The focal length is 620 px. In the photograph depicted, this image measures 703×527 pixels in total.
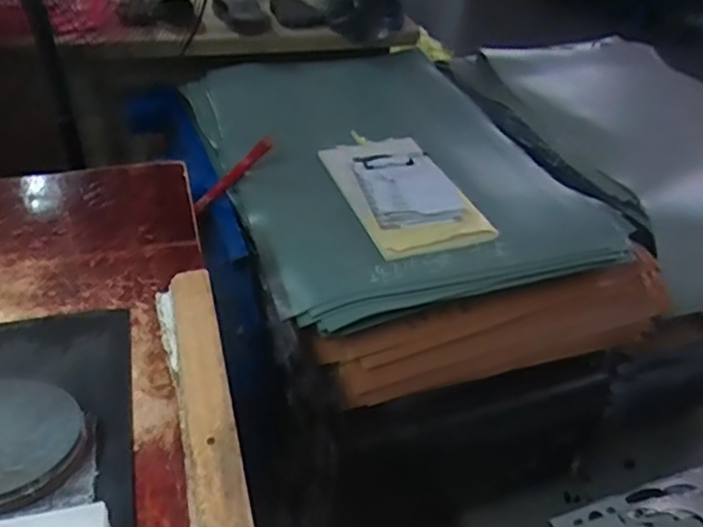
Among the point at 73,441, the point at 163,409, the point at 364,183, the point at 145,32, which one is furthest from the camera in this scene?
the point at 145,32

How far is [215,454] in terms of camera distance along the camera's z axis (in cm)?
42.9

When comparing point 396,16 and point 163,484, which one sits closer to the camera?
point 163,484

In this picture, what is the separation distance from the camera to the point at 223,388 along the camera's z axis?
1.571ft

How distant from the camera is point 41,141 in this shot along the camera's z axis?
1526mm

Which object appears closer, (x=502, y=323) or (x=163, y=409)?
(x=163, y=409)

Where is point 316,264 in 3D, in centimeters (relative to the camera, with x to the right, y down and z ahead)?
(-6.0, 0.2, 105.9)

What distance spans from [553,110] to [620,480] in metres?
0.967

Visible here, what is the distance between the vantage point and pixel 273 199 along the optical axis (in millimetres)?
1185

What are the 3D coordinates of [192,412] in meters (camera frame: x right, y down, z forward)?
(-0.120, 0.112, 0.469)

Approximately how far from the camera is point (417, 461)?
52.30 inches

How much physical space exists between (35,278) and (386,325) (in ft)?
1.773

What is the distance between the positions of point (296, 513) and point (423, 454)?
0.340 meters

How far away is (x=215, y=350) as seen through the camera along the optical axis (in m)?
0.509

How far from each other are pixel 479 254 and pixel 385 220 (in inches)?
6.78

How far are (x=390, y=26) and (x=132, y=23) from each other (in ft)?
2.118

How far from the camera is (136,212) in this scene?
658 mm

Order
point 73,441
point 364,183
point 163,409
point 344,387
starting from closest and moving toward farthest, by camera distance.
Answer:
point 73,441, point 163,409, point 344,387, point 364,183

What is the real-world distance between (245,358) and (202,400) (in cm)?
84.3

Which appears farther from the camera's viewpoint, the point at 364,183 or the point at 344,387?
the point at 364,183

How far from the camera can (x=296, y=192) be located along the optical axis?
1193 millimetres

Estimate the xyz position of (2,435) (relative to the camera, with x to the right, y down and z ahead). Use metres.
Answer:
(-0.237, 0.117, 0.424)

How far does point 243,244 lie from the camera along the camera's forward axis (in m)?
1.178
